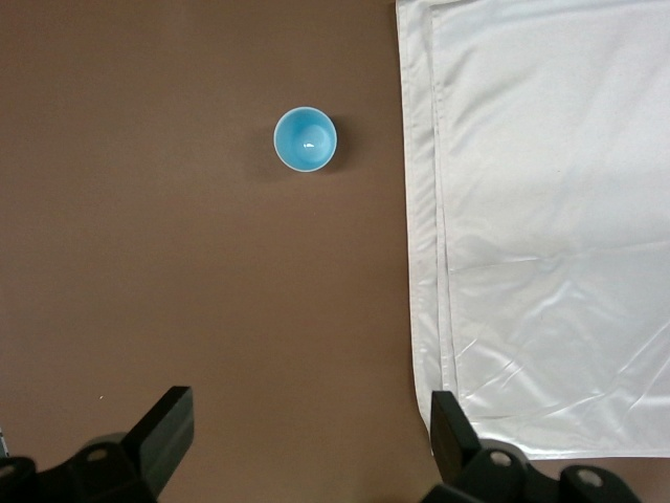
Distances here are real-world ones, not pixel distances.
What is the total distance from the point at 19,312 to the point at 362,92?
0.628 meters

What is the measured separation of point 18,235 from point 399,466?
699mm

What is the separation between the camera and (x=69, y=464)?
103mm

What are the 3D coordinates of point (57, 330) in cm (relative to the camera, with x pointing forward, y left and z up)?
(64.0, 44.8, -11.9)

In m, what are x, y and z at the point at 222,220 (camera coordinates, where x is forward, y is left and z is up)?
(0.593, 0.169, 0.052)

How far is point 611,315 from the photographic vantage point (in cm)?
59.5

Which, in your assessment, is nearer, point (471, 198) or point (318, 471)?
point (471, 198)

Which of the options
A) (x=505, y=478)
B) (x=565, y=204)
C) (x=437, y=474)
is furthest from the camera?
(x=437, y=474)

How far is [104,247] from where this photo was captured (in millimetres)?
609

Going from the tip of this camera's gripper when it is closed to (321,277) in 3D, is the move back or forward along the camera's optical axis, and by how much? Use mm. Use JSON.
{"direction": "forward", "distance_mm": 438}

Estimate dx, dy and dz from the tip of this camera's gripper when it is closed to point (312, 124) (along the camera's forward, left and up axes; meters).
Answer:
(0.378, 0.024, 0.238)

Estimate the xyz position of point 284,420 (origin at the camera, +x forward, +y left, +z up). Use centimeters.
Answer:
(65.3, 8.7, -26.6)

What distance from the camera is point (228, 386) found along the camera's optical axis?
2.116ft

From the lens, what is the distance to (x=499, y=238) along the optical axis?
578 mm

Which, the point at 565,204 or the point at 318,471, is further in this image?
the point at 318,471

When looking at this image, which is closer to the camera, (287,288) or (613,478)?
(613,478)

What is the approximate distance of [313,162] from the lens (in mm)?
564

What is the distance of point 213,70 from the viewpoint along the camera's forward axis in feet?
1.815

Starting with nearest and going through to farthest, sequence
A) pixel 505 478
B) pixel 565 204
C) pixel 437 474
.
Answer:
pixel 505 478 → pixel 565 204 → pixel 437 474

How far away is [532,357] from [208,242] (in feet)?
1.695

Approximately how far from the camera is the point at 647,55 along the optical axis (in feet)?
1.728

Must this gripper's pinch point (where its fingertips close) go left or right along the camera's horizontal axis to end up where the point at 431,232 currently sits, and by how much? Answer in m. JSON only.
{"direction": "right", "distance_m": 0.144}

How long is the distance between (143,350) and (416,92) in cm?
56.2

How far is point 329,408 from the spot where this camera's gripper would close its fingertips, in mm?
513

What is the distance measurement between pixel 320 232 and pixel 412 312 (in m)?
0.182

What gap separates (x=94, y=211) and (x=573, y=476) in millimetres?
664

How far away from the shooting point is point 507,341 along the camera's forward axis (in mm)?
609
